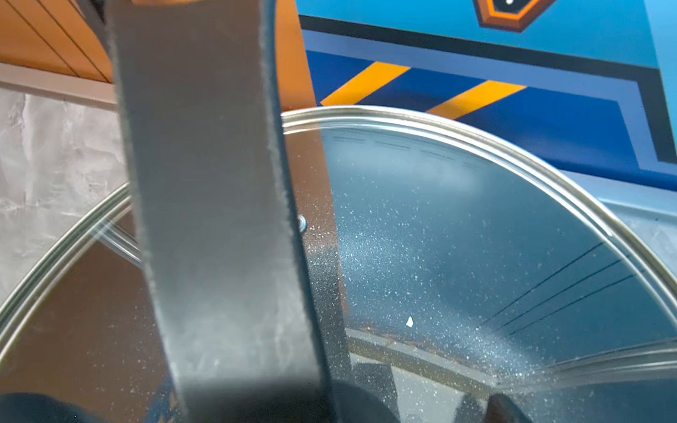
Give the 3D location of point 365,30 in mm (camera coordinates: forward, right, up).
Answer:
(225, 19, 115)

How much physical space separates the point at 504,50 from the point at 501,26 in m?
0.015

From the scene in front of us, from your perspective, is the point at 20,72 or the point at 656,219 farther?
the point at 20,72

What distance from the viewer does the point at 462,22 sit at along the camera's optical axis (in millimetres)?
199

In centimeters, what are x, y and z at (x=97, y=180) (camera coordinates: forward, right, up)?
(29.0, -20.1, 2.3)

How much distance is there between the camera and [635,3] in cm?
16.1

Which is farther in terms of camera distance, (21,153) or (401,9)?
(21,153)

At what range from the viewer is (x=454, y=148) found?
17.4 centimetres

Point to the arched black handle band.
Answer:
(217, 225)

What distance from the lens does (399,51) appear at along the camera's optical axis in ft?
0.754

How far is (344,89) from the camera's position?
10.82 inches

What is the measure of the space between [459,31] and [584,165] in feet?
0.520

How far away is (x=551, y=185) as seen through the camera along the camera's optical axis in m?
0.161

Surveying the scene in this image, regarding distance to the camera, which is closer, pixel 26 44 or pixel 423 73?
pixel 423 73

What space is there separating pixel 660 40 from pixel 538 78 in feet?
0.204

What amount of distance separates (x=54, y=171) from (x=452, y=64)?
1.105ft

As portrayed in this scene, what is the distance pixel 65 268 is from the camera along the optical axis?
0.161m

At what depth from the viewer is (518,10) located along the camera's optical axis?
0.183m
